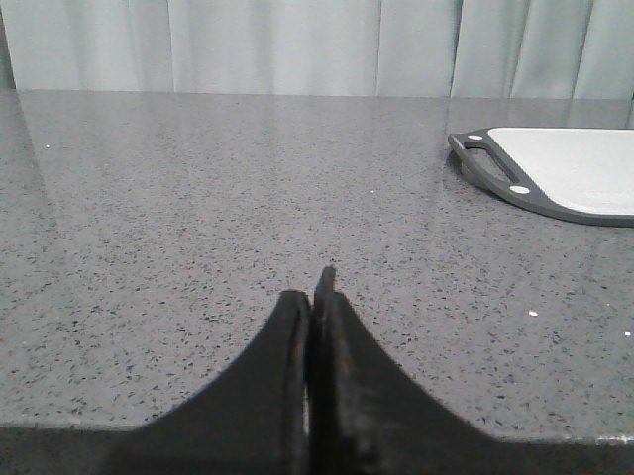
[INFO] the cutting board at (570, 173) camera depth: 43.2 cm
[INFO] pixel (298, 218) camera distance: 35.6 cm
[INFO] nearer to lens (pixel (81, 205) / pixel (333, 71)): pixel (81, 205)
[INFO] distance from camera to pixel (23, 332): 23.8 cm
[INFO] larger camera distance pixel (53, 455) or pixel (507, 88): pixel (507, 88)
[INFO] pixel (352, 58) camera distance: 73.4 cm
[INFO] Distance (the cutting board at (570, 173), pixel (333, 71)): 41.3 cm
